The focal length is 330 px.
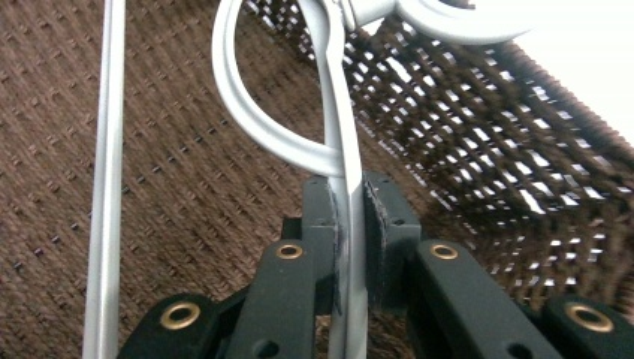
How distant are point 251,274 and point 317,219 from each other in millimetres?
132

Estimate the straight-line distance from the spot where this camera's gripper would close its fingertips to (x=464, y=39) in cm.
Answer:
7.2

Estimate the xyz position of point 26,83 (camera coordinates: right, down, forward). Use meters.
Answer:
(-0.182, -0.060, 0.201)

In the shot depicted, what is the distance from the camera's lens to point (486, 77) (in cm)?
16.0

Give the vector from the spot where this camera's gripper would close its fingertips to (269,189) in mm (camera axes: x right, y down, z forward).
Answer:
(-41, -1, 100)

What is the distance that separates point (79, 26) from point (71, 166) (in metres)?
0.10

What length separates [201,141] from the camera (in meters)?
0.21

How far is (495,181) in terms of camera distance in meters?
0.19

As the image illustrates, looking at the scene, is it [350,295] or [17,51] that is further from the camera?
[17,51]

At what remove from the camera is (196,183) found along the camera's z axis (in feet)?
0.67

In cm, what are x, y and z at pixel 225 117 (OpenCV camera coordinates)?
(-6.3, -4.2, 22.1)

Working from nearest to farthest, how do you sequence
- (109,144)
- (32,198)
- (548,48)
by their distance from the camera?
(109,144), (32,198), (548,48)

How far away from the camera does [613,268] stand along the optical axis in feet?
0.46

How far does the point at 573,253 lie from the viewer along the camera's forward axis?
0.531 feet

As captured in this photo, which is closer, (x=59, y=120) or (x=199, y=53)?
(x=59, y=120)

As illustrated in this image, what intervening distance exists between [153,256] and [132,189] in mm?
43

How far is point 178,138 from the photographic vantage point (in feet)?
0.69

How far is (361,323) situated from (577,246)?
0.466 ft

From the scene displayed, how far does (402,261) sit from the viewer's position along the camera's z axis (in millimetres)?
76

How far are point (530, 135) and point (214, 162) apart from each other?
7.10 inches

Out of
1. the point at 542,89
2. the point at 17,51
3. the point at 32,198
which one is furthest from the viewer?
the point at 17,51

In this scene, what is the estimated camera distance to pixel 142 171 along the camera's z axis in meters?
0.20

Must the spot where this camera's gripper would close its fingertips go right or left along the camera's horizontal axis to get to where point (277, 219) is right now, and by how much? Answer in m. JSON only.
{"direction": "left", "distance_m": 0.035}

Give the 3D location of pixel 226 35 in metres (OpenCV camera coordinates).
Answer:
(-0.033, -0.052, 0.116)

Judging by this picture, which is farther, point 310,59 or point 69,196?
point 310,59

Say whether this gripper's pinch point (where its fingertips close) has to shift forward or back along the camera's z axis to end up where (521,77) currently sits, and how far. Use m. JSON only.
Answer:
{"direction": "forward", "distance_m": 0.034}
